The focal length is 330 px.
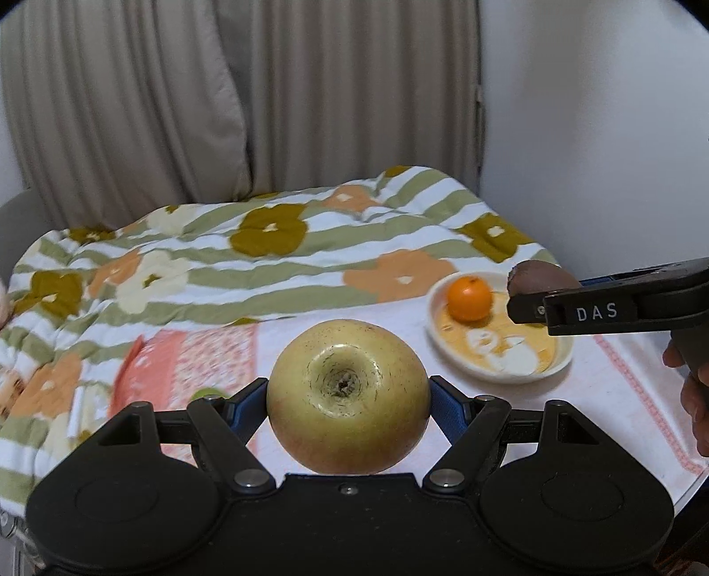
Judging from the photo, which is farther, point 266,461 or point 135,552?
point 266,461

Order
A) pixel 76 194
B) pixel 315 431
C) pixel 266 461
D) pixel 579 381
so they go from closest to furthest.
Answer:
pixel 315 431
pixel 266 461
pixel 579 381
pixel 76 194

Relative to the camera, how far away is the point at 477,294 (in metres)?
0.38

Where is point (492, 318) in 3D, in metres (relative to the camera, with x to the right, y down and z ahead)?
(0.190, 0.014, 0.410)

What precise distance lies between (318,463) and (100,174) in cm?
162.8

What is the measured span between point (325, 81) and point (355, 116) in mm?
202

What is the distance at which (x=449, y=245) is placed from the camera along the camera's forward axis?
0.86m

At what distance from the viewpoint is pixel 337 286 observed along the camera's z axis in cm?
78.1

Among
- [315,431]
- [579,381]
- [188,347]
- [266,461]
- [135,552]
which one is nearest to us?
[135,552]

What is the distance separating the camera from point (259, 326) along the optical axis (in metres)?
0.43

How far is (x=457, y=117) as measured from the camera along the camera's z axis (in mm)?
1255

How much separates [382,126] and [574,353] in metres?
1.25

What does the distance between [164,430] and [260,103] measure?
4.248ft

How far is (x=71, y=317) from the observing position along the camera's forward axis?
0.74 meters

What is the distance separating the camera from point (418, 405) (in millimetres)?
120

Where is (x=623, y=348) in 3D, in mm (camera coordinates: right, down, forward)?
(387, 58, 344)

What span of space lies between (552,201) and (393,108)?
29.65 inches

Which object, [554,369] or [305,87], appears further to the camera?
[305,87]

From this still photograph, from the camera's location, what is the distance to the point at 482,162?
1357 millimetres

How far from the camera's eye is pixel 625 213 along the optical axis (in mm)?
675

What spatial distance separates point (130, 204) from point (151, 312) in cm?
84.1

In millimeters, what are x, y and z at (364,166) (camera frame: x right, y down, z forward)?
(71, -625, 1376)

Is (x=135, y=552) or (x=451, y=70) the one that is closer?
(x=135, y=552)
